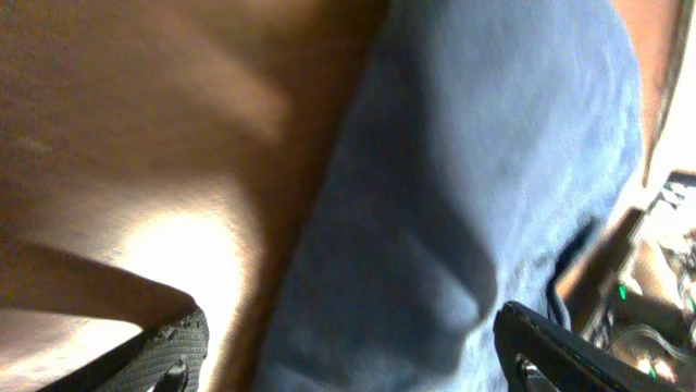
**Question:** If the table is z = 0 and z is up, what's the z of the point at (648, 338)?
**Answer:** 66 mm

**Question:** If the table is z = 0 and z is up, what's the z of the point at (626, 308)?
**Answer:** 41 mm

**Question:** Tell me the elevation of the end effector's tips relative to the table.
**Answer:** 26 mm

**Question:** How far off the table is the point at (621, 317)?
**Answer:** 40 mm

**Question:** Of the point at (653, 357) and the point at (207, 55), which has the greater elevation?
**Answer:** The point at (653, 357)

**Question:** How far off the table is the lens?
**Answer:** 87 mm

